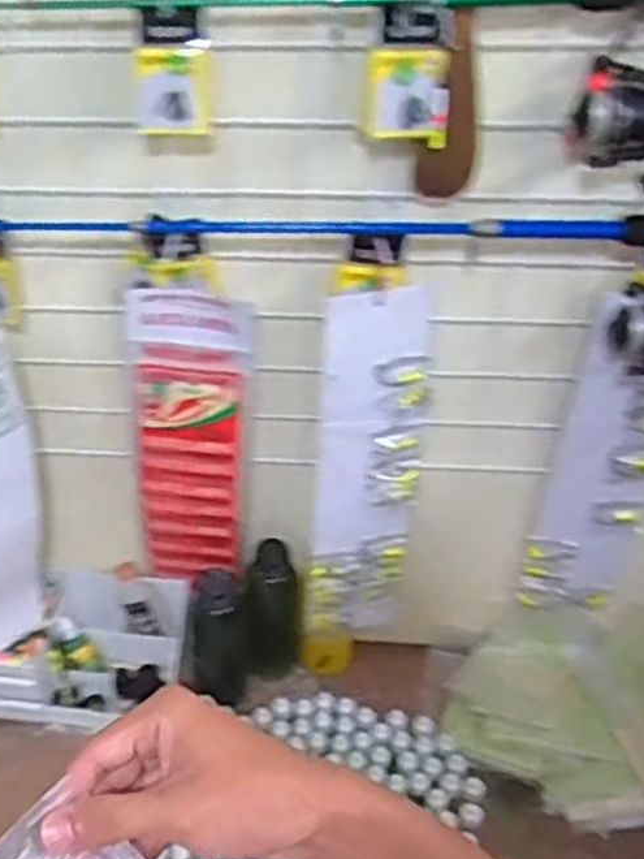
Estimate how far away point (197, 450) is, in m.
0.896
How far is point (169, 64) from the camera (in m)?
0.676
